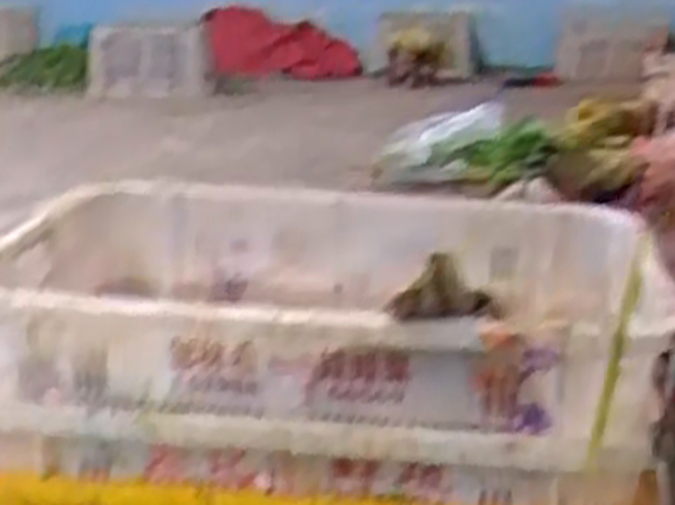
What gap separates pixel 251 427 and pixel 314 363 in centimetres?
9.3

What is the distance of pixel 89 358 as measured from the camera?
1076 millimetres

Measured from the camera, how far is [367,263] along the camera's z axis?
1.522m

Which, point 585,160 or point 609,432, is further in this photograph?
point 585,160

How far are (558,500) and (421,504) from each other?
12.5cm

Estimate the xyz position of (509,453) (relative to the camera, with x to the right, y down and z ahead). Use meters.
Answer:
(0.154, 0.180, 1.044)

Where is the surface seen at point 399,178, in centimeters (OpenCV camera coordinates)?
(14.6, -17.4, 277.7)

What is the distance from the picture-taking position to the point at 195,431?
1092 mm

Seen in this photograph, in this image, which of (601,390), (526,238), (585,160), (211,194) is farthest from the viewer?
(585,160)

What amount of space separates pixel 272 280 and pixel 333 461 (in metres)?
0.490

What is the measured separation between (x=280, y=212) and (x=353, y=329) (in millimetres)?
540

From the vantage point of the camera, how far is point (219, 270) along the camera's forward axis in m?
1.579

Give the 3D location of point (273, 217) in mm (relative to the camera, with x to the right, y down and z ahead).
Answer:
(-84, -46, 1551)

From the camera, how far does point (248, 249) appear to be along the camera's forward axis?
5.146ft

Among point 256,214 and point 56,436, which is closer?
point 56,436

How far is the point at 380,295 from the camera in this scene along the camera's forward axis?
5.150 ft

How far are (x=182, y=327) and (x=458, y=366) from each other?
0.252 metres

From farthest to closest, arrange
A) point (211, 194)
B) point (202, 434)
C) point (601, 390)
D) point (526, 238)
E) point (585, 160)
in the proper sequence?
point (585, 160)
point (211, 194)
point (526, 238)
point (202, 434)
point (601, 390)

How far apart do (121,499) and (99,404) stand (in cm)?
9.7

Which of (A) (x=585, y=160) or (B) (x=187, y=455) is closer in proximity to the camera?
(B) (x=187, y=455)

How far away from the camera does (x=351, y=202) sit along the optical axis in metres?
1.469

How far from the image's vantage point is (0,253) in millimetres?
1336

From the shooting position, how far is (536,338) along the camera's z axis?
1.010 m
